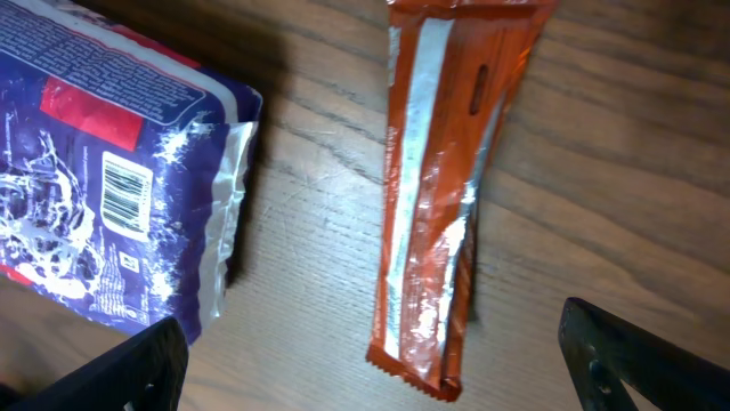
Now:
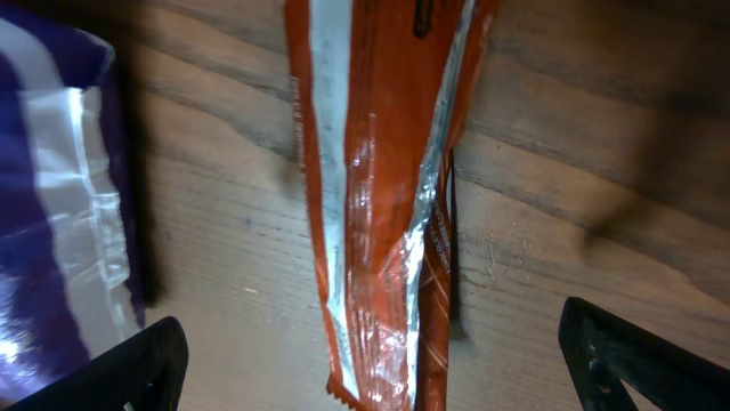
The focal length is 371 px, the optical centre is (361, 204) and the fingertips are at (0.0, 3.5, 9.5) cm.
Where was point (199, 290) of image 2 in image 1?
[272, 273]
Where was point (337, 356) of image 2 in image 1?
[383, 323]
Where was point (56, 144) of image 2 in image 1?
[231, 155]
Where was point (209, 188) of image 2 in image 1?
[302, 194]
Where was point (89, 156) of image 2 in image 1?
[240, 165]
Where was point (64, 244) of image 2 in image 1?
[211, 222]
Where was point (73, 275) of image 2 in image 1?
[209, 245]
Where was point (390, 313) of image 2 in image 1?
[434, 279]
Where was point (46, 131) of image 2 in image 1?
[230, 147]
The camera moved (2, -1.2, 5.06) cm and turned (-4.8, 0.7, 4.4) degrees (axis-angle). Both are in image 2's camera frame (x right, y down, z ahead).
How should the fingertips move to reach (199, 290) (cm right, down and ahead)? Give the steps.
Match in image 1: (272, 273)
Lens distortion: small
Corrected for the turn = (272, 273) rotated by (4.8, -0.7, -4.4) degrees = (273, 248)
Shift in x = 273 - 199 = 74 px
Pixels from centre = 273 - 361 = -88 px
Depth = (focal length × move right - pixels from centre × move ahead) / shift = (371 × 2 - (-88) × 5.06) / 74 = (742 - (-445.28)) / 74 = 1187.28 / 74 = 16.0 cm
Right of the camera = (x - centre x) × depth / focal length = (199 - 361) × 16.0 / 371 = -7.0 cm
Down from the camera = (y - centre y) × depth / focal length = (290 - 204) × 16.0 / 371 = 3.7 cm
Offset = (right, down, depth) - fingertips = (-7.0, 3.7, 16.0) - (0.0, 3.5, 9.5) = (-7.0, 0.2, 6.5) cm
Between the fingers? no
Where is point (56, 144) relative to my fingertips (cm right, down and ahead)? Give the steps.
Match in image 1: (231, 155)
Lens distortion: small
Corrected for the turn = (231, 155) rotated by (4.8, -0.7, -4.4) degrees = (219, 133)
Shift in x = 219 - 56 = 163 px
Pixels from centre = 219 - 361 = -142 px
Depth = (focal length × move right - pixels from centre × move ahead) / shift = (371 × 2 - (-142) × 5.06) / 163 = (742 - (-718.52)) / 163 = 1460.52 / 163 = 9.0 cm
Right of the camera = (x - centre x) × depth / focal length = (56 - 361) × 9.0 / 371 = -7.4 cm
Down from the camera = (y - centre y) × depth / focal length = (144 - 204) × 9.0 / 371 = -1.5 cm
Offset = (right, down, depth) - fingertips = (-7.4, -1.5, 9.0) - (0.0, 3.5, 9.5) = (-7.4, -5.0, -0.5) cm
Between the fingers? no
